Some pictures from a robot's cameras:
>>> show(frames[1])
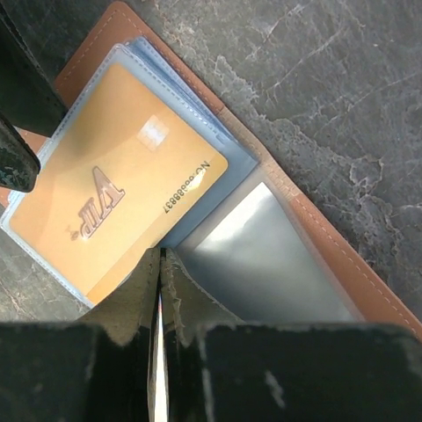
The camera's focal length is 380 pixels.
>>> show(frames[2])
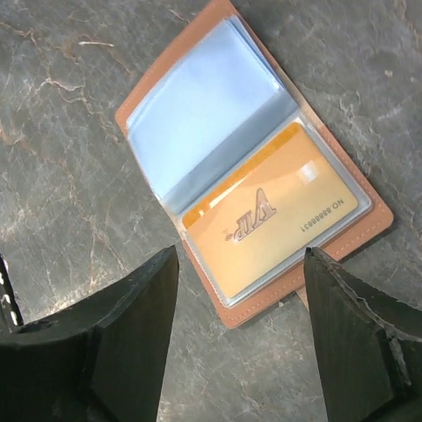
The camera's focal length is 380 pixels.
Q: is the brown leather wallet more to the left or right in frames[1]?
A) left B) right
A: A
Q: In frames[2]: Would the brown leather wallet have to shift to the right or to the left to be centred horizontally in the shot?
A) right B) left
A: B
